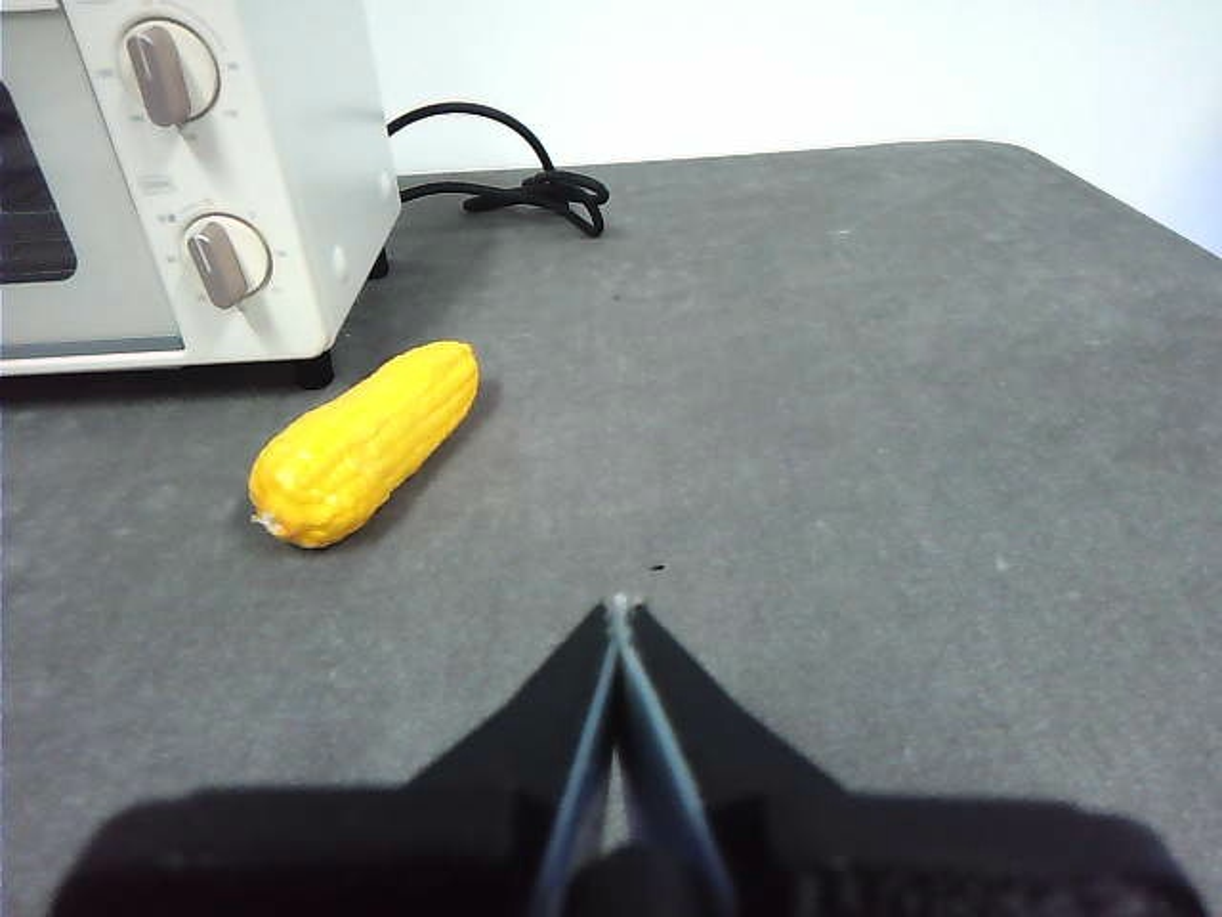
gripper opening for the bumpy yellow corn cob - 4.2 centimetres.
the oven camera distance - 35.0 centimetres.
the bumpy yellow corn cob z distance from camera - 32.8 centimetres.
